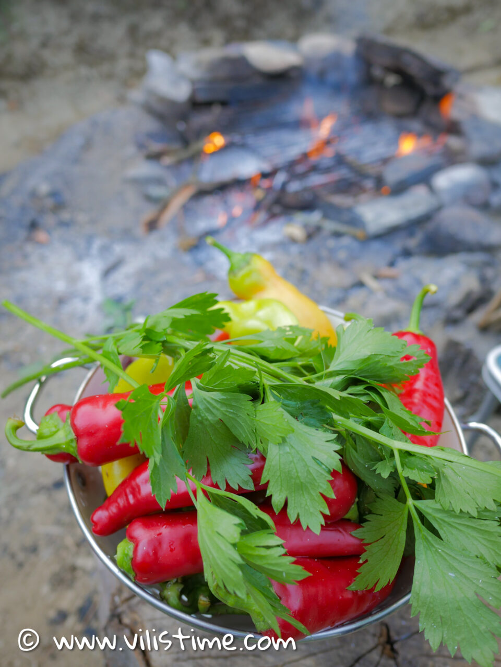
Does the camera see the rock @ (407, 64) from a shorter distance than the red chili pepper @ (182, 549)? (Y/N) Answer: N
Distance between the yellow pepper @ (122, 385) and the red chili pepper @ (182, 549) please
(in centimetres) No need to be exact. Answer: 13 cm or so.
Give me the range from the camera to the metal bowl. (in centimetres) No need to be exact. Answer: It's about 37 cm away.
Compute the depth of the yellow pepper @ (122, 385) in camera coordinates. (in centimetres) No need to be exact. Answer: Depth: 43 cm.
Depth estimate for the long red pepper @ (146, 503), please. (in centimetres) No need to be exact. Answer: About 37 cm.
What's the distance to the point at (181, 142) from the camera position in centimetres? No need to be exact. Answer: Estimated at 105 cm.
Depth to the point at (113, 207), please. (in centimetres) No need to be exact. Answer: The point at (113, 207) sits about 99 cm away.
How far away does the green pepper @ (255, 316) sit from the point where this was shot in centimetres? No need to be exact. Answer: Close to 46 cm.
